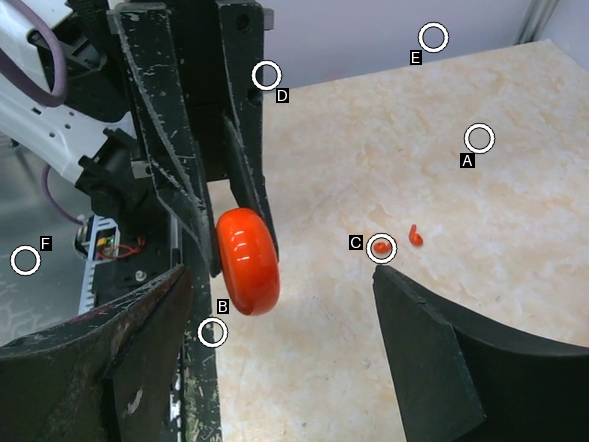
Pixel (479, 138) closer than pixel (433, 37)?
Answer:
yes
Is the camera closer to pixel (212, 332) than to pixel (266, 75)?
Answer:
yes
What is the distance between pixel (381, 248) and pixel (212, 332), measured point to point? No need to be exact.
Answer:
24 cm
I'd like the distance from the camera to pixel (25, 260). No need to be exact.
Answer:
51 cm
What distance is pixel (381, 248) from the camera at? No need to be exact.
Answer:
47 cm
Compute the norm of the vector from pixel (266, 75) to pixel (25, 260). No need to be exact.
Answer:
52 cm
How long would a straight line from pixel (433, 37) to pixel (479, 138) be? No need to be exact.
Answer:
28 cm
